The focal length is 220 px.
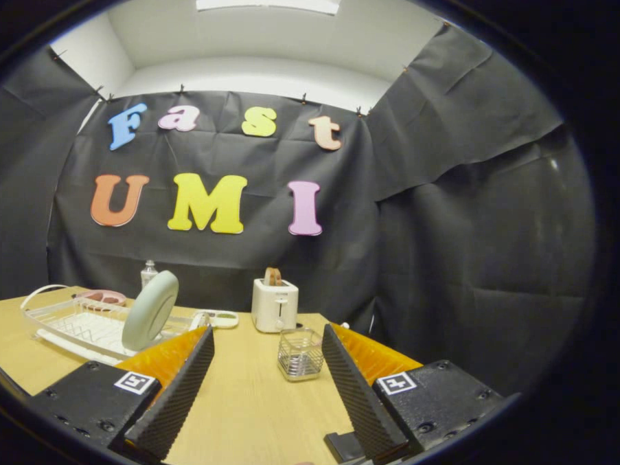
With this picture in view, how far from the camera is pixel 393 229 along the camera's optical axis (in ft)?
3.35

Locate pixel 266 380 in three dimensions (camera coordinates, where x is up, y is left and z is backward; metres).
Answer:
(-0.293, 0.061, -0.293)

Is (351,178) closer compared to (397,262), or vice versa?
(397,262)

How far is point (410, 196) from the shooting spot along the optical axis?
2.970 ft

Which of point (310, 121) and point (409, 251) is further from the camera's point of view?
point (310, 121)

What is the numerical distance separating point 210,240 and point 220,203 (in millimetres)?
196

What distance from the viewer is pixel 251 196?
0.97 m

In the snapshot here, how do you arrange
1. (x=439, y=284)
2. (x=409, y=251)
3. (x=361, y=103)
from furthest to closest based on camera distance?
1. (x=361, y=103)
2. (x=409, y=251)
3. (x=439, y=284)

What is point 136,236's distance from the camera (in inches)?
29.67

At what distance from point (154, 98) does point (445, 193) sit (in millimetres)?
1603

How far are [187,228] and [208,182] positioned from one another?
26.0 centimetres

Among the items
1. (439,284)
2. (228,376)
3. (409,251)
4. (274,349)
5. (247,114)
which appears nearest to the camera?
(228,376)

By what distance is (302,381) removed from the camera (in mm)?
304

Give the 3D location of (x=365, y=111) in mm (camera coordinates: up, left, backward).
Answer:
(987, -442, -1324)

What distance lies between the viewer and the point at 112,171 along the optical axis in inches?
28.38

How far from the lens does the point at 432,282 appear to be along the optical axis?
715 millimetres

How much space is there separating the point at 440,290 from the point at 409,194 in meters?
0.49

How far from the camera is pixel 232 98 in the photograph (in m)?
1.00

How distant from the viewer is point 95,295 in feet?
1.64

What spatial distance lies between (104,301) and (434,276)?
1.22 meters

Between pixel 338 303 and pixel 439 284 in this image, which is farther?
pixel 338 303

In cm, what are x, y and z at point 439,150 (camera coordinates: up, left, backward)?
(37.0, -52.8, -69.9)

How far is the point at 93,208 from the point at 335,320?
54.38 inches
